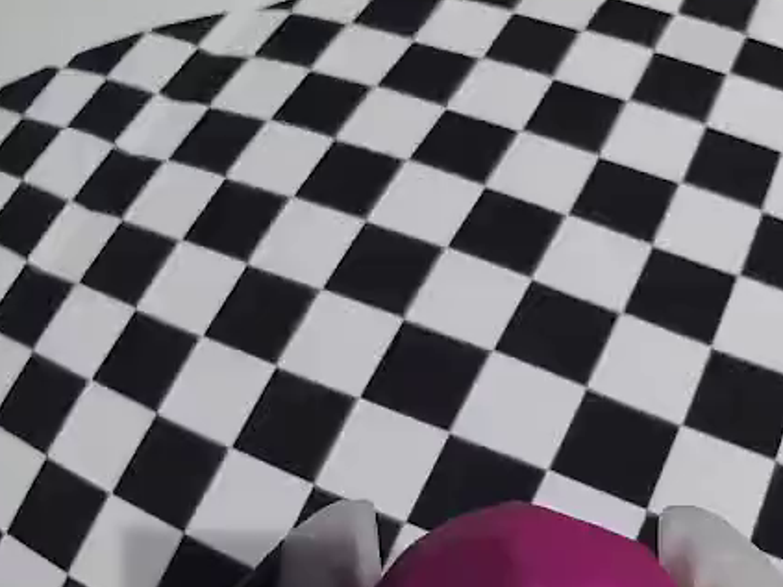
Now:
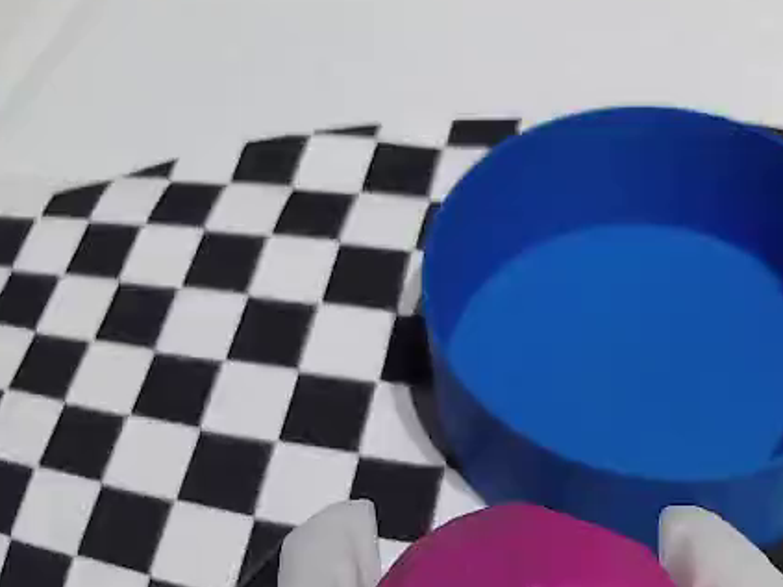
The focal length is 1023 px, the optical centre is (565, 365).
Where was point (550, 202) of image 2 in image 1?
out of view
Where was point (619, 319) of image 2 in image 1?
out of view
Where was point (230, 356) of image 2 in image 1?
[688, 180]
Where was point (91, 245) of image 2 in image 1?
[518, 37]
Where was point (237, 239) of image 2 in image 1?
[692, 69]
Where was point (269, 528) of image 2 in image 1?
[729, 362]
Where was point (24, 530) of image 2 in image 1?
[424, 313]
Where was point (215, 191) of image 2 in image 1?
[663, 18]
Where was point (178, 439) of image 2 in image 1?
[628, 251]
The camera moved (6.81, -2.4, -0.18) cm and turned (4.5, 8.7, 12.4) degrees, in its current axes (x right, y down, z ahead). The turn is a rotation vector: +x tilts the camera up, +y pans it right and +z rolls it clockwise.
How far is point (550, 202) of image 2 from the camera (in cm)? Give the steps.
Match in image 1: out of view, so can't triangulate
Depth by eye ≈ 25.2 cm
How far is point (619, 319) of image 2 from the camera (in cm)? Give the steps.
Match in image 1: out of view, so can't triangulate
Depth by eye ≈ 25.1 cm
